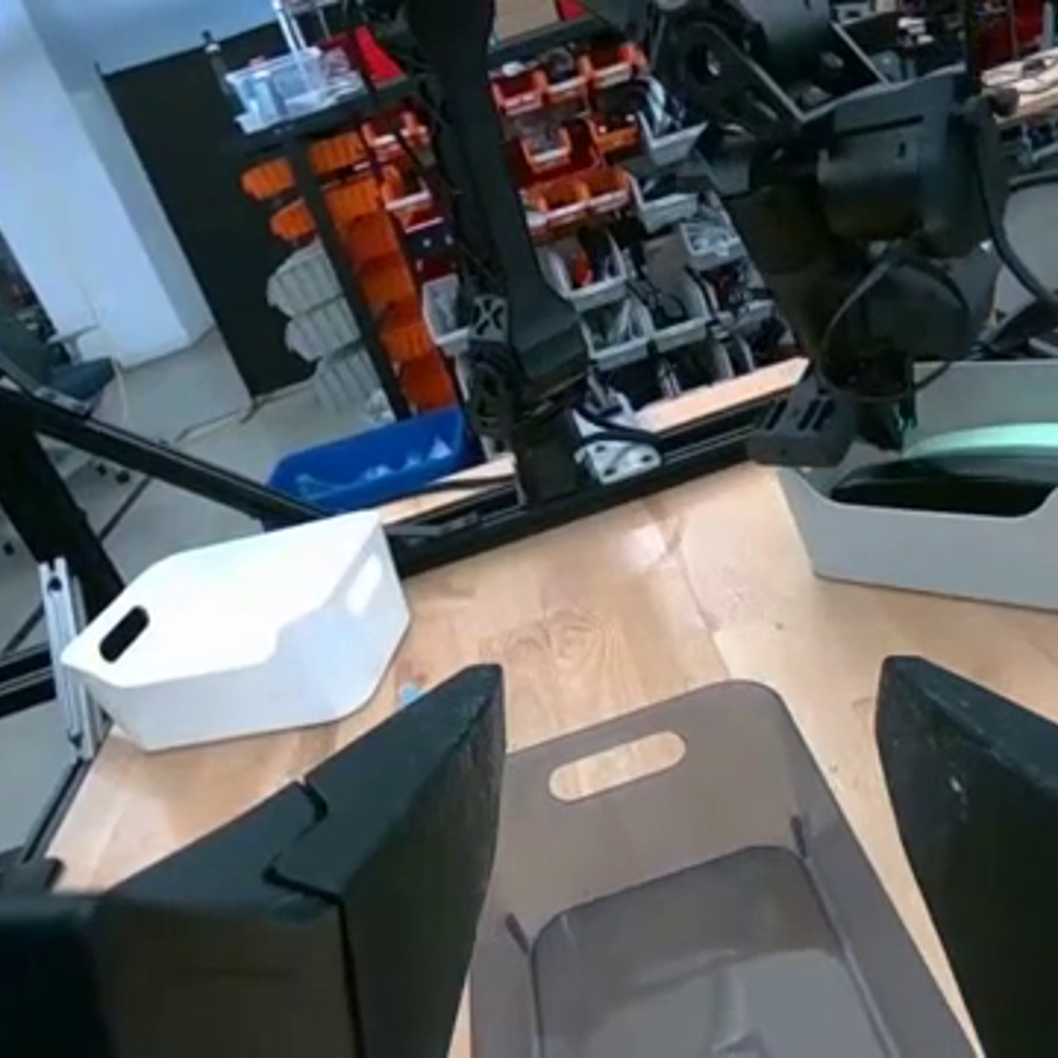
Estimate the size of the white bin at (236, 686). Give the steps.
Actual size ≈ 20.5 cm
Edges: (81, 677), (405, 602)
Size in pixels = sqrt((405 - 81)^2 + (677 - 602)^2) = 333 px
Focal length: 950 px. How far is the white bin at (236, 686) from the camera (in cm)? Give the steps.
Depth = focal length * actual size / size in pixels = 950 * 20.5 / 333 = 58.5 cm
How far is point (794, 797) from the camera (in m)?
0.387
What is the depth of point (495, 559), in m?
0.741
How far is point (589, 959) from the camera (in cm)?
38.6
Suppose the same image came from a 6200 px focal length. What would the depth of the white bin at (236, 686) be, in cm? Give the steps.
Depth = focal length * actual size / size in pixels = 6200 * 20.5 / 333 = 381.7 cm
